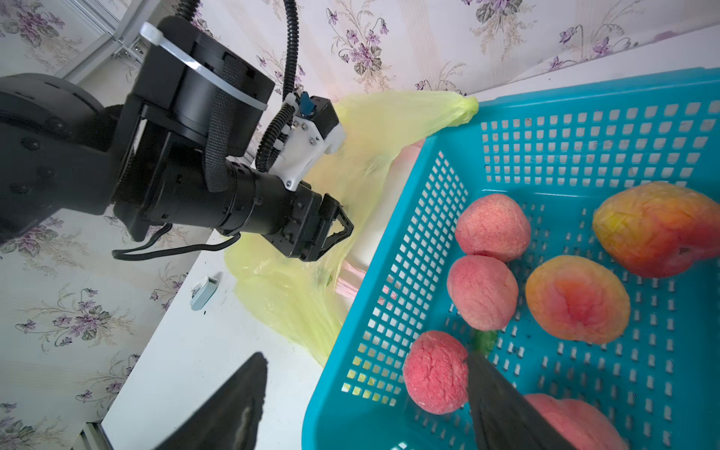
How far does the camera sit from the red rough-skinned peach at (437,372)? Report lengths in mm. 215 millimetres.
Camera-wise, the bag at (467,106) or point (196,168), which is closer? Point (196,168), by the look of it.
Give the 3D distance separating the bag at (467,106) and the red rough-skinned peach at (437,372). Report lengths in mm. Somewhere around 235 millimetres.
